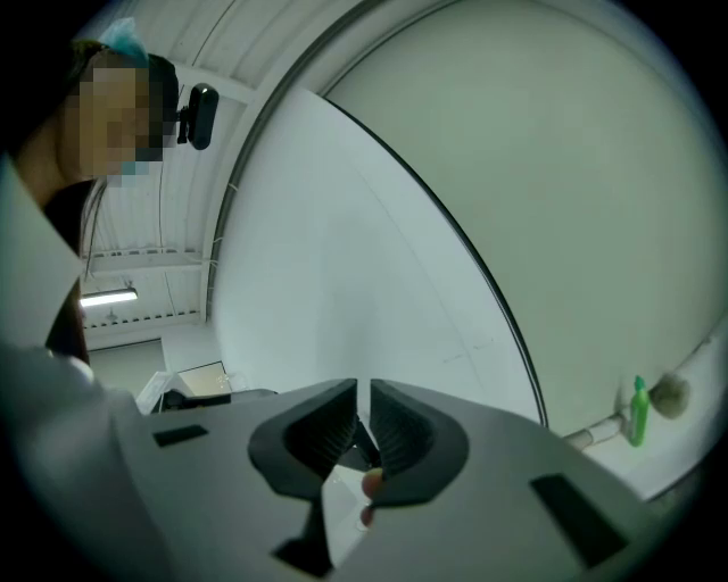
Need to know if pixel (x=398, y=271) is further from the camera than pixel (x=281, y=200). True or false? false
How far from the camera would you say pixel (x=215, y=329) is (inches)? Maybe 82.2 inches.
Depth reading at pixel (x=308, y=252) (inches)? The camera is 22.4 inches from pixel (x=308, y=252).
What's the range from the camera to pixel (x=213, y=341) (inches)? I'd say 88.1 inches.
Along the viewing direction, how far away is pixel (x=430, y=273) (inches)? Estimated at 13.3 inches.
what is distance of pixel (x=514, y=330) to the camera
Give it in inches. I'd say 9.8 inches.
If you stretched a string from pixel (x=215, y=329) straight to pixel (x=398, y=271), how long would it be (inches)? Close to 117.0 inches.
